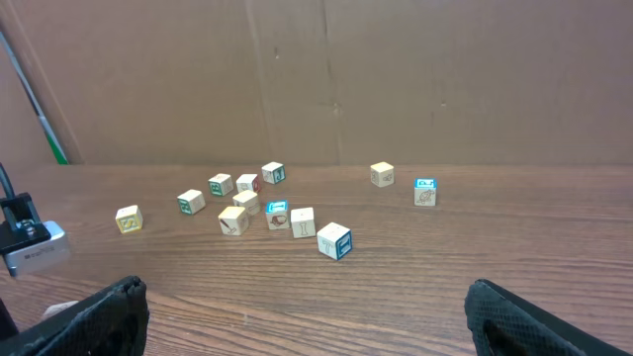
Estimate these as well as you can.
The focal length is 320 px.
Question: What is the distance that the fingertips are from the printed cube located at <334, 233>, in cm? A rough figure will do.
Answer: approx. 30 cm

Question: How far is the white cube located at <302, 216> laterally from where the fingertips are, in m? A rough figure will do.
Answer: left: 0.02 m

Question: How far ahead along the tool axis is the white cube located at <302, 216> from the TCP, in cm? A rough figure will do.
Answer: approx. 30 cm

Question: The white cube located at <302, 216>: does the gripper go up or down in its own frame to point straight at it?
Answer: down

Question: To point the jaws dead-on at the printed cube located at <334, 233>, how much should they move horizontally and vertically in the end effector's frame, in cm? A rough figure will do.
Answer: right: 2 cm; down: 15 cm

